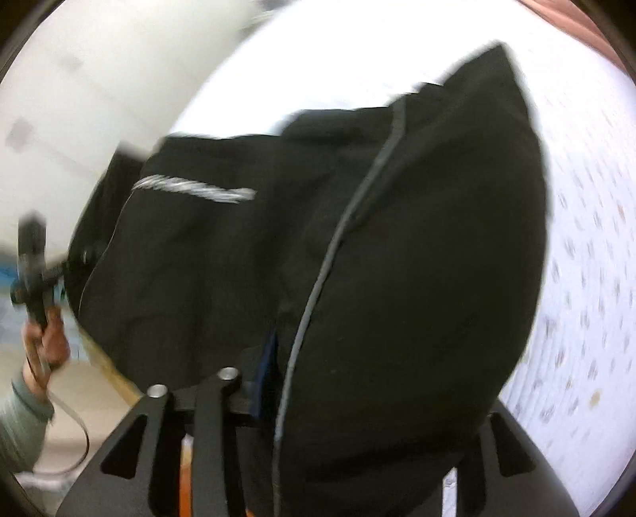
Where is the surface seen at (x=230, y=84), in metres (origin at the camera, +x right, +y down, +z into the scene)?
(-0.193, -0.399, 0.413)

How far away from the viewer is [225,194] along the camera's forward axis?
18.2 centimetres

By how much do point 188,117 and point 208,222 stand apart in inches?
18.18

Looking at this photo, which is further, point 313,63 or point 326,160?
point 313,63

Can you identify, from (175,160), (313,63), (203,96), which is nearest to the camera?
(175,160)

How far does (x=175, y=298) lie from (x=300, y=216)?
117 millimetres

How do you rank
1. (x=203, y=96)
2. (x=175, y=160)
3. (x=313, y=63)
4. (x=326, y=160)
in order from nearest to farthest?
1. (x=326, y=160)
2. (x=175, y=160)
3. (x=313, y=63)
4. (x=203, y=96)

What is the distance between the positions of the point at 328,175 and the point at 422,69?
26.7 centimetres

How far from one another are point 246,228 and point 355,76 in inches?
11.43

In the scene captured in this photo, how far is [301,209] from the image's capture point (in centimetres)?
16.2

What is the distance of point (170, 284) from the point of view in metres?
0.175

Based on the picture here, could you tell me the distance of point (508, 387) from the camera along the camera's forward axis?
0.132m

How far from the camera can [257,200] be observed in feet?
0.568

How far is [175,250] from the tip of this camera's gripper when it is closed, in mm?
138

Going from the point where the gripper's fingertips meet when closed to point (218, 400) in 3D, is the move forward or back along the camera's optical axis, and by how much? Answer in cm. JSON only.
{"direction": "back", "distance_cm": 6.7}

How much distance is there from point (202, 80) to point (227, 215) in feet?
2.275

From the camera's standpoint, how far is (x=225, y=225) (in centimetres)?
17.5

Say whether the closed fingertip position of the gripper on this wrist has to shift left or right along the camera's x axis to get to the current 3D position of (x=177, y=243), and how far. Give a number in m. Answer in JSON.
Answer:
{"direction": "left", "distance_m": 0.118}

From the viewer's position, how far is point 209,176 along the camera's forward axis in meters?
0.192

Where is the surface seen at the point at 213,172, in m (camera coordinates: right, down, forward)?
(-0.092, -0.081, 0.193)

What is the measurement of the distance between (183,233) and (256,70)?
0.440 meters

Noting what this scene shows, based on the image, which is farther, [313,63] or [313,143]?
[313,63]

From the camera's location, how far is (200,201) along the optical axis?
7.28 inches

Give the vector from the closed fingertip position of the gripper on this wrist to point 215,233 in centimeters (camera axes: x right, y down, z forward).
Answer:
(-7.9, -6.0, 4.7)

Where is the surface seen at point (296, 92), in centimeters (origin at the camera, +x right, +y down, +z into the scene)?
(-3.3, -26.5, 31.0)

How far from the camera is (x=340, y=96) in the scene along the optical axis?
0.273 metres

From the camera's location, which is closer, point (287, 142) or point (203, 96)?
point (287, 142)
